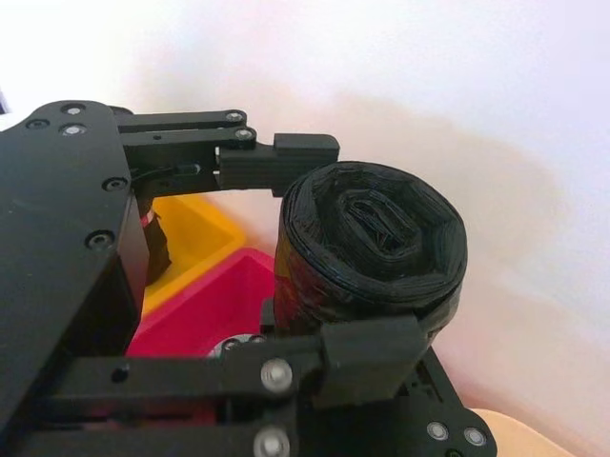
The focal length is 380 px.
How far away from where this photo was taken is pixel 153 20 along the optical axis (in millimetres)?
281

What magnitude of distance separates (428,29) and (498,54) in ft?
0.12

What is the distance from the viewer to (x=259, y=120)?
10.33 inches

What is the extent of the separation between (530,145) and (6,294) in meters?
0.19

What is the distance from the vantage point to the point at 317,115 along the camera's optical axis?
23.7cm

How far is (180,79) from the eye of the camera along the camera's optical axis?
29.5 cm

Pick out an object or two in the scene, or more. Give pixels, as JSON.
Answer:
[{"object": "bag", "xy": [372, 239]}]

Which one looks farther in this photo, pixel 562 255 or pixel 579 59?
pixel 562 255

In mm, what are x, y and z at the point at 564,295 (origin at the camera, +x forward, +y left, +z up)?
(185, -129, -34)

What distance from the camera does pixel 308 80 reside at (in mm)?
229

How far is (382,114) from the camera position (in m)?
0.21

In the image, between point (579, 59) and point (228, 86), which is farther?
point (228, 86)

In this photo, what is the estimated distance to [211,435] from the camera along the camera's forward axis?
6.4 centimetres

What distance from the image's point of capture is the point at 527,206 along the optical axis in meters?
0.18

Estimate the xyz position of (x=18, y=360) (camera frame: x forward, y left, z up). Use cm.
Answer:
(6.4, 5.0, -2.3)

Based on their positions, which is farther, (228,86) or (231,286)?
(231,286)

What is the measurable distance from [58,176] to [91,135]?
1.9 centimetres

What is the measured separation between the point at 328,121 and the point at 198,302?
0.16 metres
